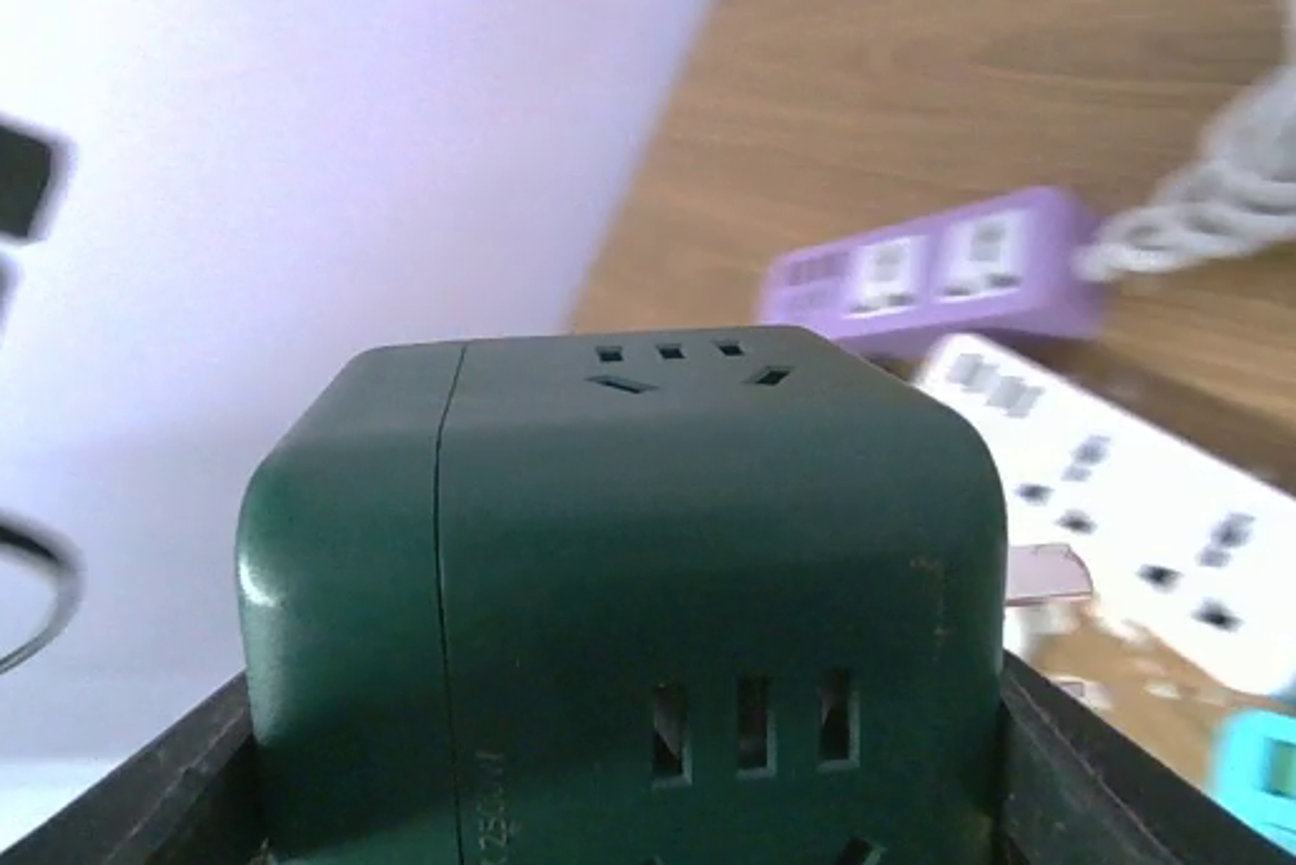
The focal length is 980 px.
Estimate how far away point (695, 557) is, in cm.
7.2
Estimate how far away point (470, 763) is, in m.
0.072
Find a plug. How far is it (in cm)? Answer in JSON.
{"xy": [625, 618], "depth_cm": 7.2}
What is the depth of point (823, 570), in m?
0.073
